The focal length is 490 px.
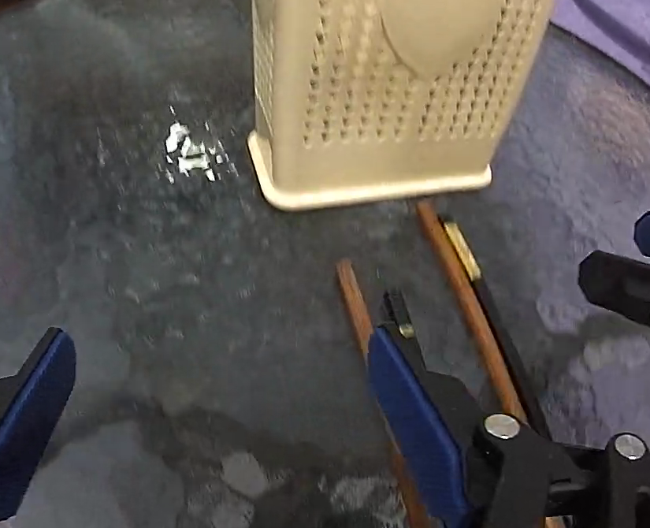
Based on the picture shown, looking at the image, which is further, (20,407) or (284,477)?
(284,477)

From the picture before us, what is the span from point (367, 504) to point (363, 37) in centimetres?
17.2

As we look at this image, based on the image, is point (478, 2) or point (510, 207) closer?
point (478, 2)

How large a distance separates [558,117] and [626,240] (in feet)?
0.424

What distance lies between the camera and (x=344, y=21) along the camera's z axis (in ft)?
0.546

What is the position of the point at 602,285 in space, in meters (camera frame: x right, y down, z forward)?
(0.096, 0.010, 0.147)

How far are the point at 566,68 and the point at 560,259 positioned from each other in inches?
10.93

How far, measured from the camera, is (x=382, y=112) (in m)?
0.207

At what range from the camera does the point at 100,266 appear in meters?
0.198

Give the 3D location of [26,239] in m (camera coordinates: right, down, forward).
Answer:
(-0.141, -0.009, 0.199)

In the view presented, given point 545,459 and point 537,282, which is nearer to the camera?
point 545,459

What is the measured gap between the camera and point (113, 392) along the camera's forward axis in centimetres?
16.3

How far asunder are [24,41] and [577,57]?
55.2cm

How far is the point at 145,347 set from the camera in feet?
0.584

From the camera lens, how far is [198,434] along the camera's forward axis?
160mm

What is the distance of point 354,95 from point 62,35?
0.302 metres

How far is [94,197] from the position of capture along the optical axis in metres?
0.224

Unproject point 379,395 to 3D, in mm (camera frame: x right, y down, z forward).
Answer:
(14, 32, 116)

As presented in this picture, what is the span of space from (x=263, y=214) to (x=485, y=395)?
0.133m

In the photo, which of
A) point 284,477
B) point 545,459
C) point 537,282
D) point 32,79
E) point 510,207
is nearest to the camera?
point 545,459

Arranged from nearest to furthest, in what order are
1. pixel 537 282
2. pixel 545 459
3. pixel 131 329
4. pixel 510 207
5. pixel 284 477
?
pixel 545 459, pixel 284 477, pixel 131 329, pixel 537 282, pixel 510 207

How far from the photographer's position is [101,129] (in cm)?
26.0

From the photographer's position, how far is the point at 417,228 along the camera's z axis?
0.789 ft
